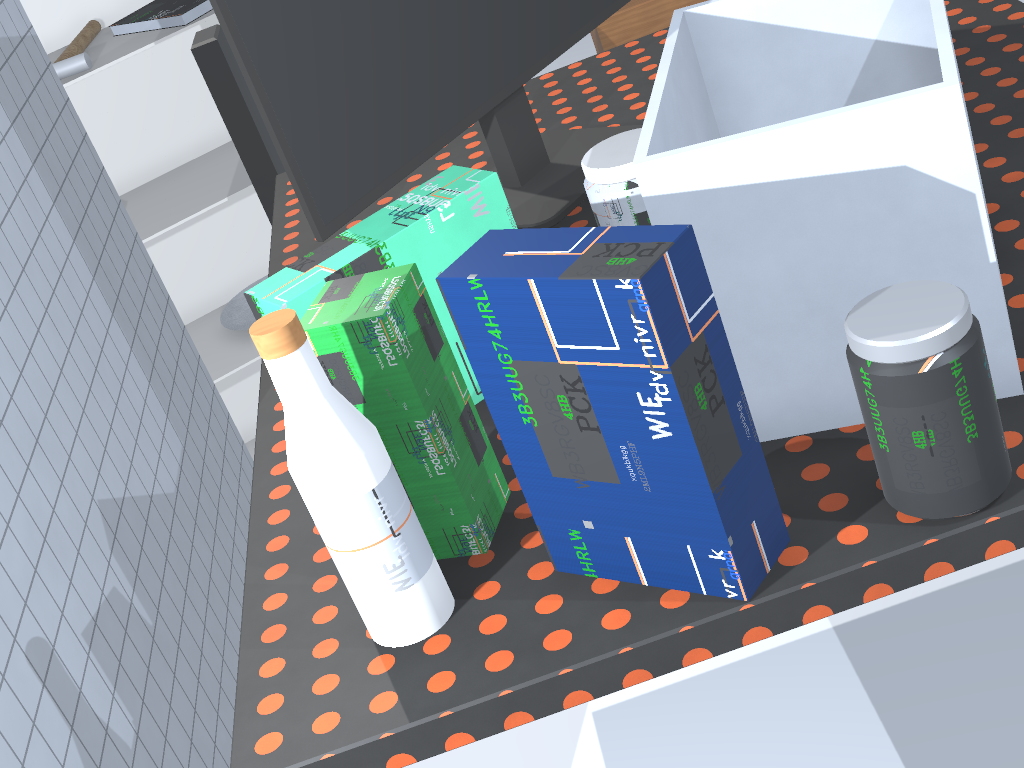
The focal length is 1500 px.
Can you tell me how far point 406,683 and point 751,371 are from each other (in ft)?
1.003

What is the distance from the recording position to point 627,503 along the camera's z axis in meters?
0.898

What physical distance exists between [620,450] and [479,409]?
1.126 ft

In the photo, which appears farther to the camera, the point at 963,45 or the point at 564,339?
the point at 963,45

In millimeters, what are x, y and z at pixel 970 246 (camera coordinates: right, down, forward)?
(283, -85, 924)

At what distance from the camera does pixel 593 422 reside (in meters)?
0.873

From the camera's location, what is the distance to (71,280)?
1613mm

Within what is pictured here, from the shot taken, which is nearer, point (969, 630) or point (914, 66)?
point (914, 66)

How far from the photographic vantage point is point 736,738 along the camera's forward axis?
1.852 metres

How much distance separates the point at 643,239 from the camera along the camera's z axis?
32.46 inches

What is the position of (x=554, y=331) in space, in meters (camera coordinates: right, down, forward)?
(0.024, -0.030, 0.846)

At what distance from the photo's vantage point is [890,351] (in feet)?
2.742

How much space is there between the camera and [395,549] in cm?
93.6

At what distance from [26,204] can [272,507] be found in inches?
22.34

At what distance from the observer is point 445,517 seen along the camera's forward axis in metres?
1.015

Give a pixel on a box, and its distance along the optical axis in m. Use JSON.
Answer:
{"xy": [619, 404], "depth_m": 0.851}

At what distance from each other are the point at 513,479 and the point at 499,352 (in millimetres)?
230

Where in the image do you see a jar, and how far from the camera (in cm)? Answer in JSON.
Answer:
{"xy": [927, 399], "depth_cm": 84.3}

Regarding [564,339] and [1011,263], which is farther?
[1011,263]
